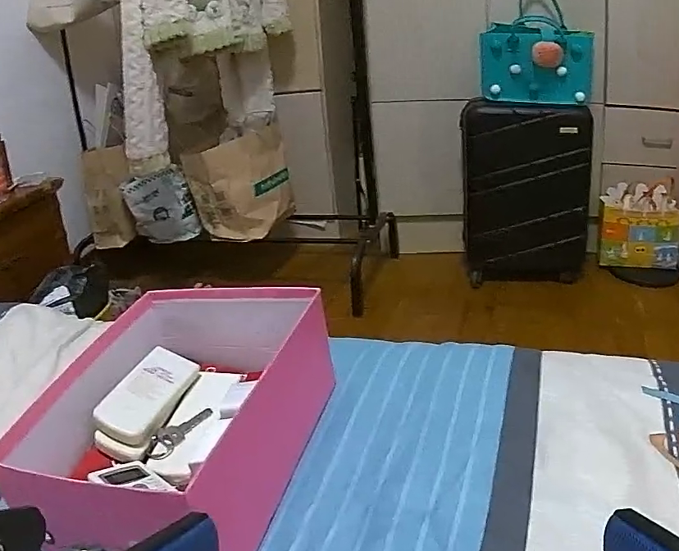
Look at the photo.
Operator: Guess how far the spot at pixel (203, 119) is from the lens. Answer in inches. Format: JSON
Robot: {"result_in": 77.0}
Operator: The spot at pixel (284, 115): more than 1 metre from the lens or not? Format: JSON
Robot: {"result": true}
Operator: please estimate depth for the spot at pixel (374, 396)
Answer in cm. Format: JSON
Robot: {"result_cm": 60.3}
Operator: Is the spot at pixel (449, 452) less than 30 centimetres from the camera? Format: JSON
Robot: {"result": false}
